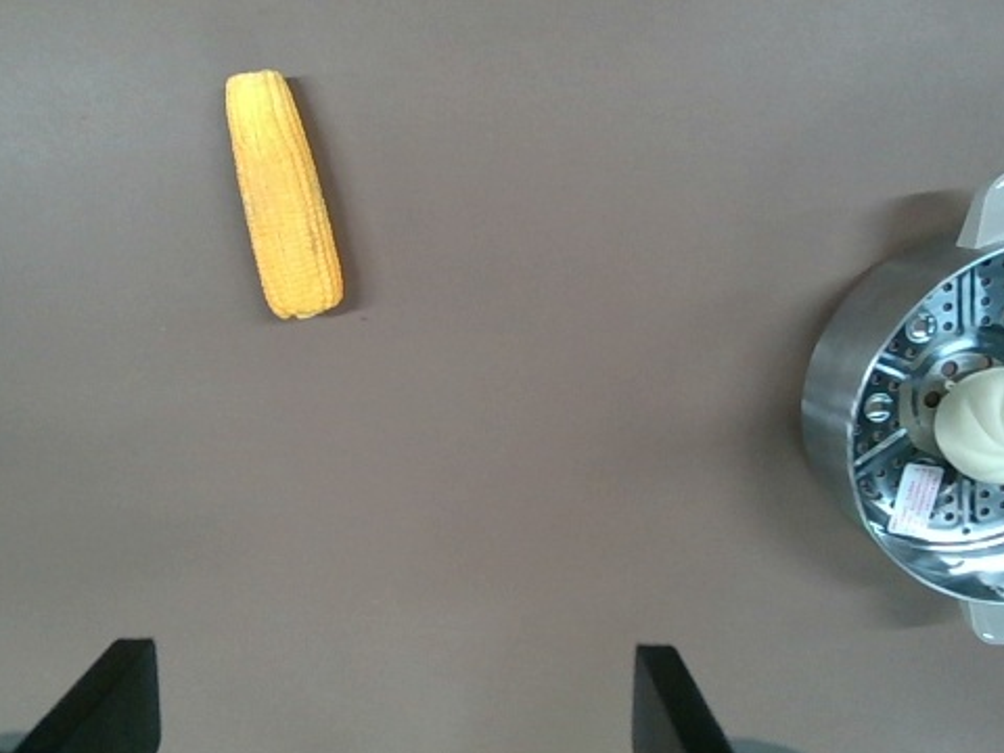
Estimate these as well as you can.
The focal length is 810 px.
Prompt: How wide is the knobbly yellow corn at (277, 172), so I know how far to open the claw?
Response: My estimate is 48 mm.

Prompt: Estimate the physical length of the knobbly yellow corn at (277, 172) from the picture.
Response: It comes to about 152 mm.

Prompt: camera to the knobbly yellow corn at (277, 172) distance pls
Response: 497 mm or so.

